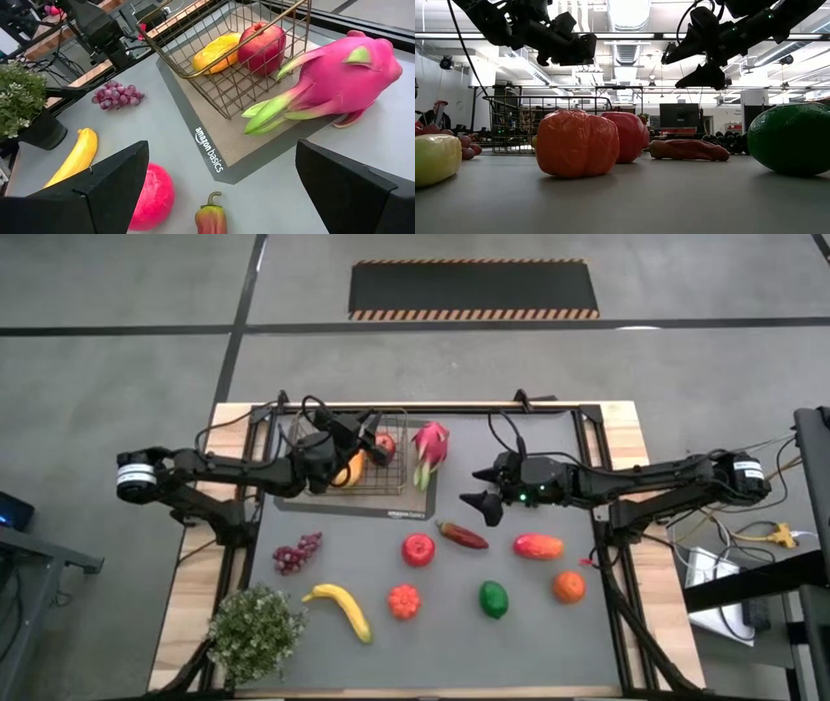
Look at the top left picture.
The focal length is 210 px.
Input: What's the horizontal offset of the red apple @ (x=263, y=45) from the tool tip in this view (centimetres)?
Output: 7 cm to the right
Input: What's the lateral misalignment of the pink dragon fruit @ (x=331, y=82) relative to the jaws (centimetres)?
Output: 12 cm to the right
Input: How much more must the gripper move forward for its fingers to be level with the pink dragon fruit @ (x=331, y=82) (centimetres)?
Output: 13 cm
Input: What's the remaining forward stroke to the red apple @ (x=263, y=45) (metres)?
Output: 0.23 m
